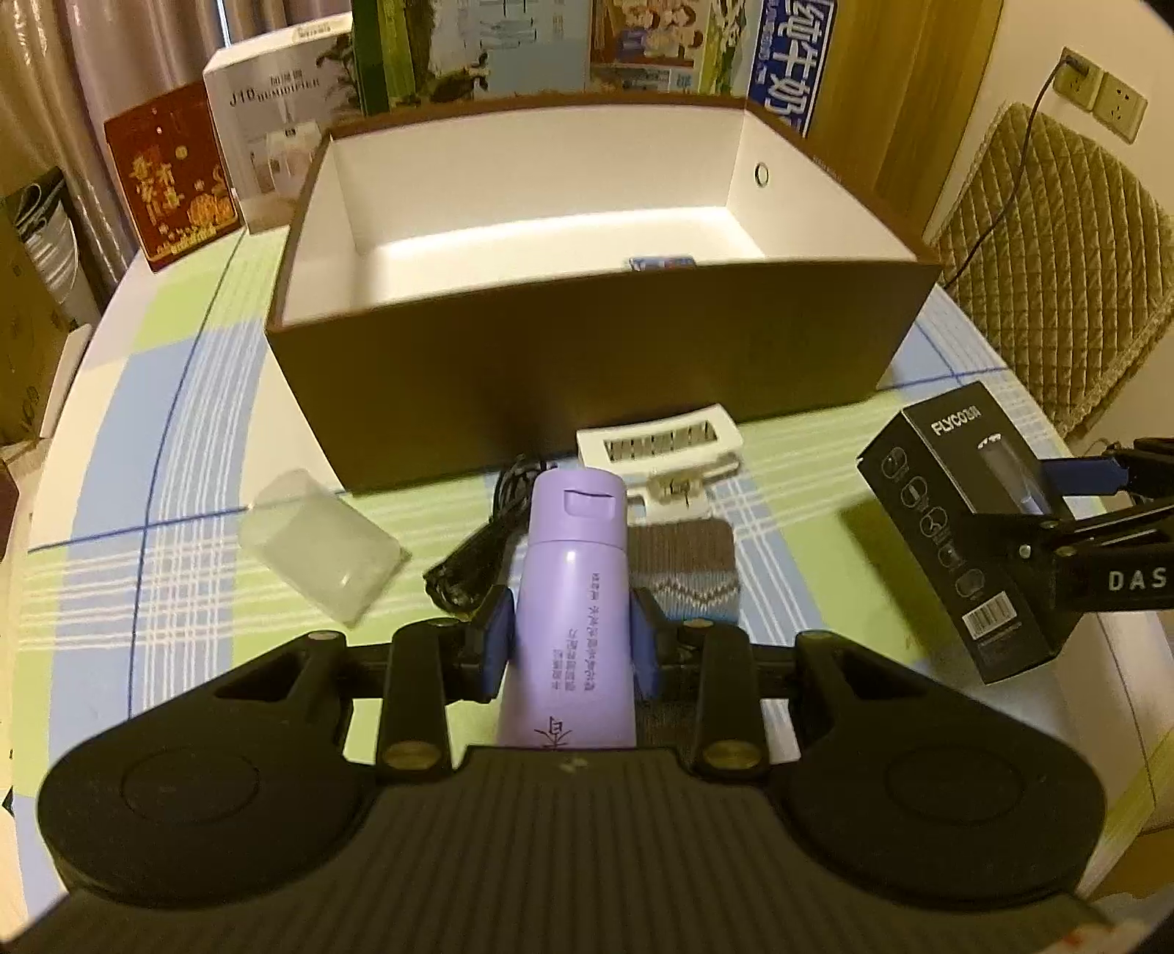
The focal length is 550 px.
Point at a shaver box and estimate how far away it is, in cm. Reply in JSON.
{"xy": [954, 529], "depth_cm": 18.2}
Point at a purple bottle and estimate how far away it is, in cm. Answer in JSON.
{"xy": [573, 588], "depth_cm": 13.5}
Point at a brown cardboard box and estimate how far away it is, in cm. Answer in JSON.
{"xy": [588, 368], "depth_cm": 24.6}
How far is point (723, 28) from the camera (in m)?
0.409
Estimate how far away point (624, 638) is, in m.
0.133
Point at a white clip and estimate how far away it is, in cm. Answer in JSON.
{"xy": [661, 448], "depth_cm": 28.1}
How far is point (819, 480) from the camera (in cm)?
29.9
